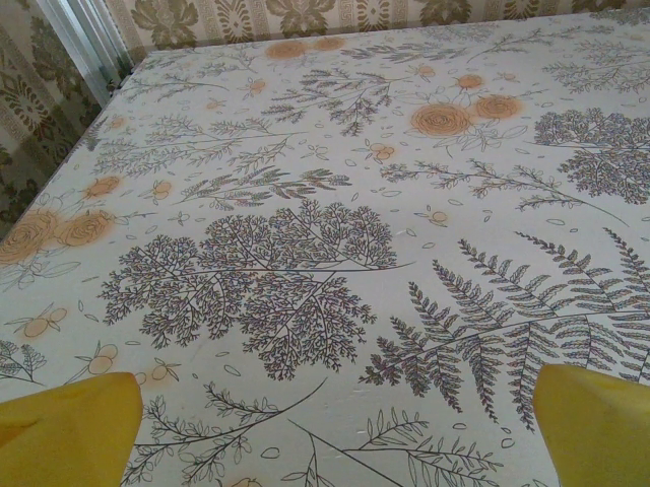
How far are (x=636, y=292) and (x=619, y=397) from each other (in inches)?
5.15

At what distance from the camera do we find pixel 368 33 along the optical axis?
0.377m

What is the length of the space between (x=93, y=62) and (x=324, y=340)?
0.408 m

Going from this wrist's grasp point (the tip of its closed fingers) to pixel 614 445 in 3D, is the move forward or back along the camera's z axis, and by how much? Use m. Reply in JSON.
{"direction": "back", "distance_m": 0.025}

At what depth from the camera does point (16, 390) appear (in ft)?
0.586

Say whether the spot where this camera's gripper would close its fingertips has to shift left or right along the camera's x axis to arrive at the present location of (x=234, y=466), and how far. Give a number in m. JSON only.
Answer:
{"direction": "left", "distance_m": 0.037}

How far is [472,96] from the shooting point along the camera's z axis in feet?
0.946

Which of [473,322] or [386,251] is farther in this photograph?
[386,251]

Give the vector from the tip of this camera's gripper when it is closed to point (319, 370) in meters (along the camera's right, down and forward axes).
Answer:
(-0.006, 0.020, 0.074)

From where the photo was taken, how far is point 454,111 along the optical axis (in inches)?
10.97

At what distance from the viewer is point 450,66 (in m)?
0.320

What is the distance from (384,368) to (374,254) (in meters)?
0.061

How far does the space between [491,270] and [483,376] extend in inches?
2.13

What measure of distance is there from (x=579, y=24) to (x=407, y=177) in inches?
9.80

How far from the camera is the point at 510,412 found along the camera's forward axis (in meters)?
0.149

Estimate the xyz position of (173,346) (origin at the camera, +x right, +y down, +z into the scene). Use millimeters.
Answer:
(-73, 48, 184)

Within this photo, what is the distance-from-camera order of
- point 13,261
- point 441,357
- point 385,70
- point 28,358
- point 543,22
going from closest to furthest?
point 441,357
point 28,358
point 13,261
point 385,70
point 543,22

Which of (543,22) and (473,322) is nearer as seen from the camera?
(473,322)

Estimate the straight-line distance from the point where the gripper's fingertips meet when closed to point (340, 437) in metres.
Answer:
0.069

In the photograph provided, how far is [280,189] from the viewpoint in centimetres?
24.6

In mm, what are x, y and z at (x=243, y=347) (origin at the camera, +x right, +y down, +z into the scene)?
(-39, 47, 179)

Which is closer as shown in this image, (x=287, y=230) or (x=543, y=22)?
(x=287, y=230)

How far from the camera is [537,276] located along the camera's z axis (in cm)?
18.5

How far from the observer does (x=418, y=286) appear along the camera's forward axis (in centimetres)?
18.9

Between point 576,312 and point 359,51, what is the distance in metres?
0.287

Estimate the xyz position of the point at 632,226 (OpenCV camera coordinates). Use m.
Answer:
(0.153, -0.009, 0.197)

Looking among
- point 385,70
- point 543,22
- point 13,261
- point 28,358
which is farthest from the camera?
point 543,22
